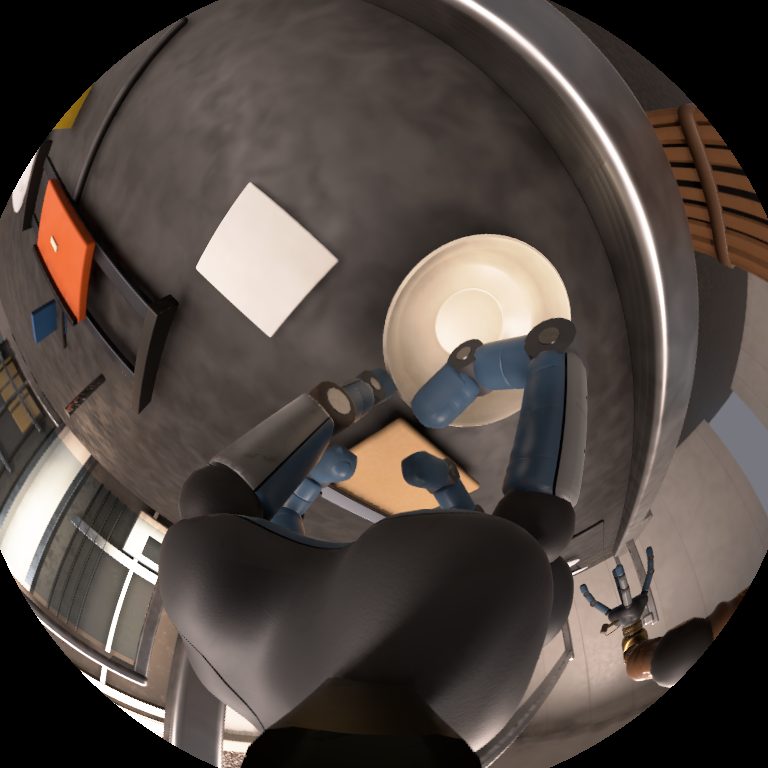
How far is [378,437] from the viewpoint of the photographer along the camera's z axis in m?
0.23

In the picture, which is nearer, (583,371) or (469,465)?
(583,371)

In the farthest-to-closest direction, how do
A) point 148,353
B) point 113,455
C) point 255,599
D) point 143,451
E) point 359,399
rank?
1. point 113,455
2. point 143,451
3. point 148,353
4. point 359,399
5. point 255,599

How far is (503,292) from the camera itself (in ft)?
0.55

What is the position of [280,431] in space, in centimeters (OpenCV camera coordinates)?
(-3.1, 1.4, 7.0)

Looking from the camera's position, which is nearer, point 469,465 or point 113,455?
point 469,465

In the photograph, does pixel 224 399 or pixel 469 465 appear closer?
pixel 224 399

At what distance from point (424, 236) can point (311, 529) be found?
0.51m

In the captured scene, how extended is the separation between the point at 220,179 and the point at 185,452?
1.293ft

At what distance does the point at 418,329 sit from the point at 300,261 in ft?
0.33

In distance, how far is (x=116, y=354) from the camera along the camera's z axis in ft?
0.63

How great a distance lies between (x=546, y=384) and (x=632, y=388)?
328 mm

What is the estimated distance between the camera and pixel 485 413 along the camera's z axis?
19.2 centimetres

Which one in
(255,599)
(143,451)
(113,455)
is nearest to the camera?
(255,599)

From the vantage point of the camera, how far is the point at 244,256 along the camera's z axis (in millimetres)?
159

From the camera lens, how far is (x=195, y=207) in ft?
0.44

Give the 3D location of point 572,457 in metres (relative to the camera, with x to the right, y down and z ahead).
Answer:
(0.046, 0.018, 0.048)

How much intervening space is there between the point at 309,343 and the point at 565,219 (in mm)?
244

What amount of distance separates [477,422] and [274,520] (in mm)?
162

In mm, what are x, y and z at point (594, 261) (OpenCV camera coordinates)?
(187, -109, 150)

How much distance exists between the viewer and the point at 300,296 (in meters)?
0.18

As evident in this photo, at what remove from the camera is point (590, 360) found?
0.20 meters

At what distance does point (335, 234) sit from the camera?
15.8cm
